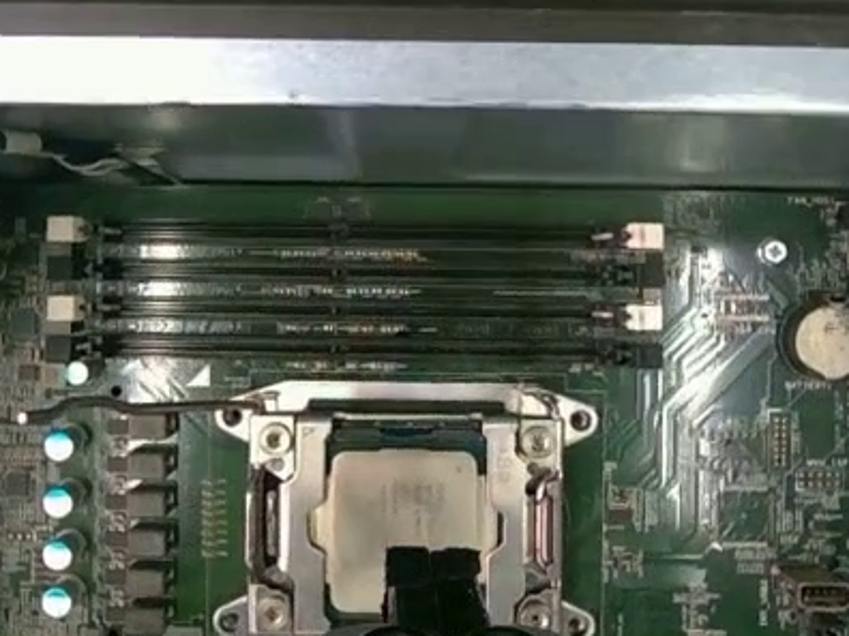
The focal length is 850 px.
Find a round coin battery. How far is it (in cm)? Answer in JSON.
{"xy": [824, 341], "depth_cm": 22.4}
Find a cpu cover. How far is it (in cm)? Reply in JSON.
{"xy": [275, 517], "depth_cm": 22.4}
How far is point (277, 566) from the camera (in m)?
0.226
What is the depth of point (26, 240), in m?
0.231
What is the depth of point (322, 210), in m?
0.230
